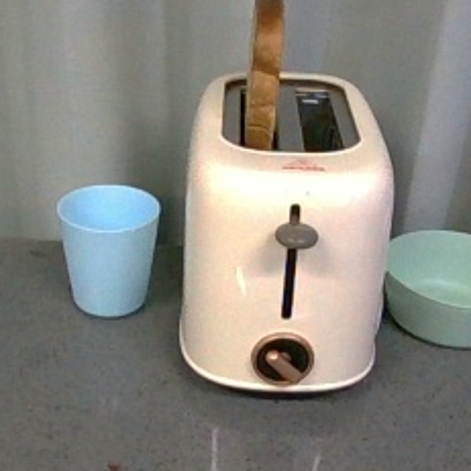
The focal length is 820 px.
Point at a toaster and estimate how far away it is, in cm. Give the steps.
Location: (288, 221)
Endpoints: (186, 228), (388, 238)
Size in pixels = sqrt((388 - 186)^2 + (238 - 228)^2) = 202 px
True size ≈ 12.5 cm
Distance = focal length * true size / size in pixels = 820 * 12.5 / 202 = 50.7 cm
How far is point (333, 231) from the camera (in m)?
0.482
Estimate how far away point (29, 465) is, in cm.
49.8
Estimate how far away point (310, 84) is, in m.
0.648
